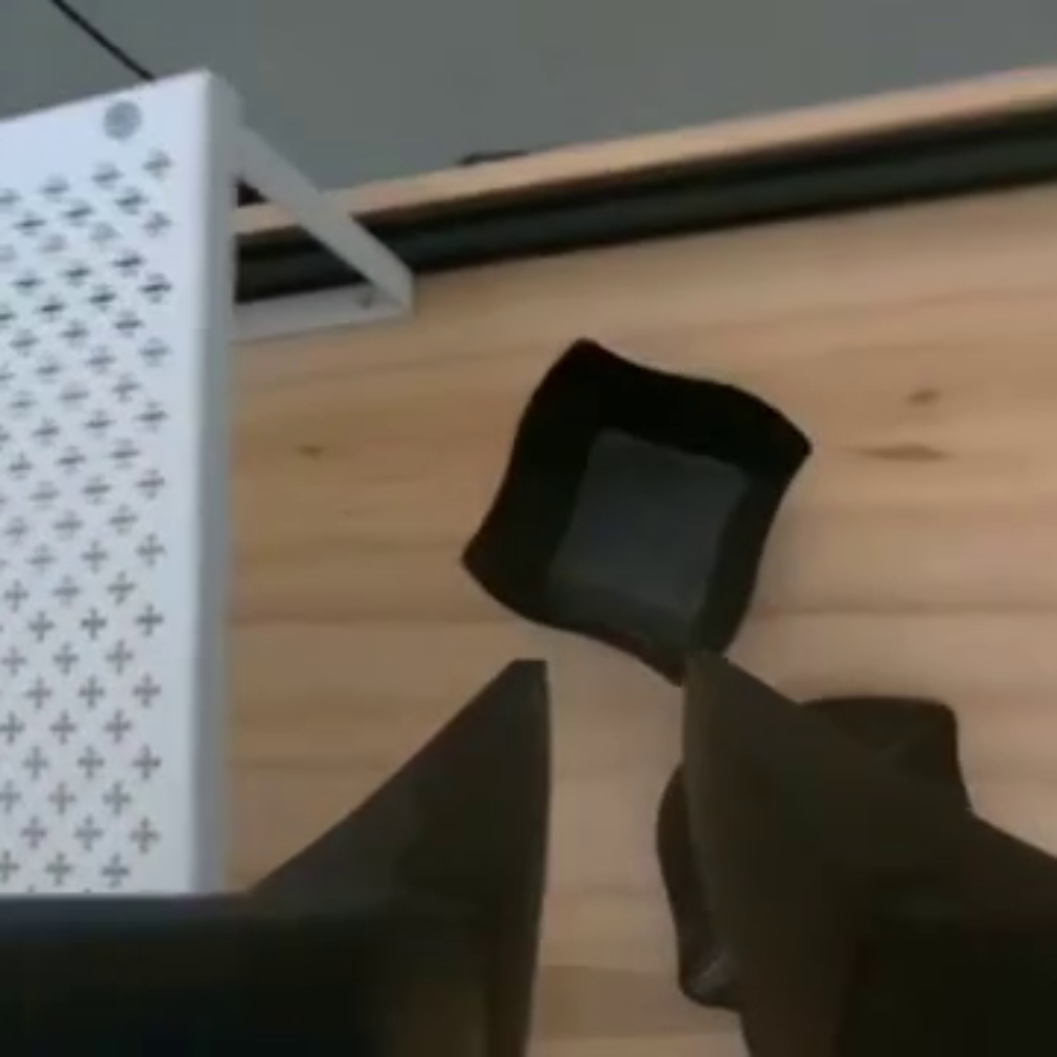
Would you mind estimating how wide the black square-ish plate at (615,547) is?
86 mm
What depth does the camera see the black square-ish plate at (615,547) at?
327 mm
